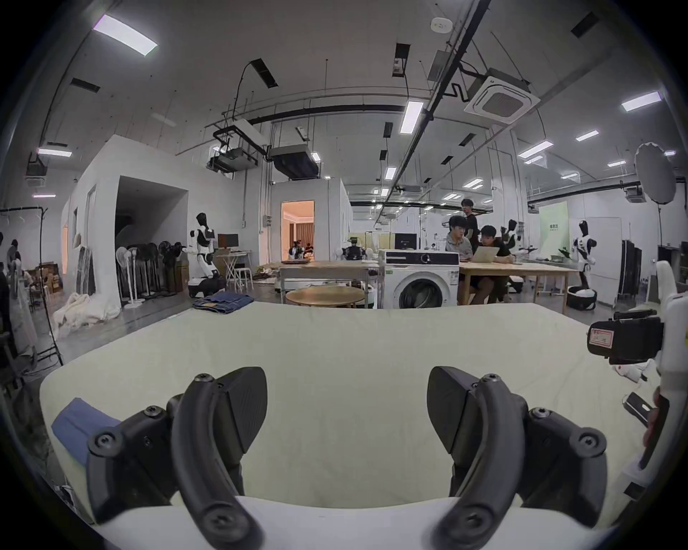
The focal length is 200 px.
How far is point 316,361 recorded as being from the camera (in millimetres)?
506

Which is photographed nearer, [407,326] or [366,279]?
[407,326]

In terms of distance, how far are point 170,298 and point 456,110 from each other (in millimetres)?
8563

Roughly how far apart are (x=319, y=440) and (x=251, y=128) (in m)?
4.69

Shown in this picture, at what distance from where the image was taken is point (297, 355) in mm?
537

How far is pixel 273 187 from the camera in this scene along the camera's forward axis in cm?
607.5

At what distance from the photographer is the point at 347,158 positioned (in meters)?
7.75

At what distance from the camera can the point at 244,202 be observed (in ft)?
18.16

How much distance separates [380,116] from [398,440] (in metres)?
7.23

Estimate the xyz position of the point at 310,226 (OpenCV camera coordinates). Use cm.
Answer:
(-115.8, -167.5, 672.3)

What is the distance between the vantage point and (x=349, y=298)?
1743 millimetres

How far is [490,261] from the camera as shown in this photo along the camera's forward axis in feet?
5.85

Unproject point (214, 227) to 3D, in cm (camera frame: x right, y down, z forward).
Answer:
(-343.2, -126.3, 462.6)

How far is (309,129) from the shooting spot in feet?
18.57

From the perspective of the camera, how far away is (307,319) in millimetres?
835

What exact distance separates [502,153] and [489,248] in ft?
19.55

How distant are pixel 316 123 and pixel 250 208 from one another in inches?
137.45

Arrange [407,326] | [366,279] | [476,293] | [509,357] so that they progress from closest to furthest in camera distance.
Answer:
[509,357], [407,326], [366,279], [476,293]

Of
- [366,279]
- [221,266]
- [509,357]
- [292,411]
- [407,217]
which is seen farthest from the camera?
[407,217]

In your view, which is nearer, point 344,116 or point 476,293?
point 476,293

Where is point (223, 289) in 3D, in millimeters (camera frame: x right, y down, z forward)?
(-2219, 257, 3329)

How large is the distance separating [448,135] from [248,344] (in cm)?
844.9

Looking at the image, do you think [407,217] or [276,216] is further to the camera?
[407,217]
